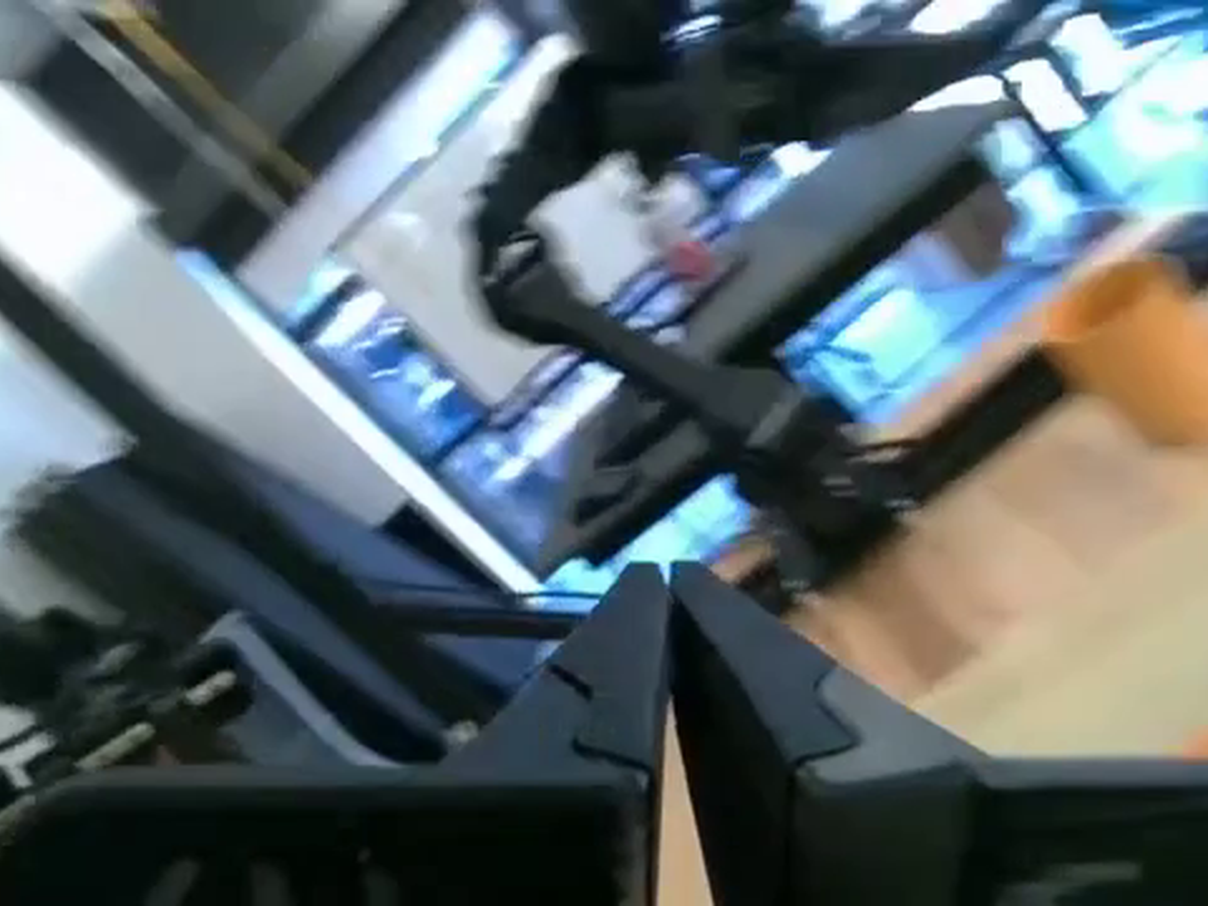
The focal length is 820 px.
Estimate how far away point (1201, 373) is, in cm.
49.9
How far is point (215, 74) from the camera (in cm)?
322.2
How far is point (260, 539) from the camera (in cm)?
68.0
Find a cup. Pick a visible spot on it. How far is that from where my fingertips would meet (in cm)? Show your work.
Where the fingertips would meet: at (670, 596), depth ≈ 10.9 cm
Cup: at (1128, 343), depth ≈ 49.2 cm
Ahead = object depth - fingertip depth = 49.2 - 10.9 = 38.3 cm
Right of the fingertips ≈ 31.6 cm
Down from the fingertips ≈ -8.8 cm
Straight-line distance = √(ahead² + right² + down²) = √(38.3² + 31.6² + (-8.8)²) = 50.4 cm
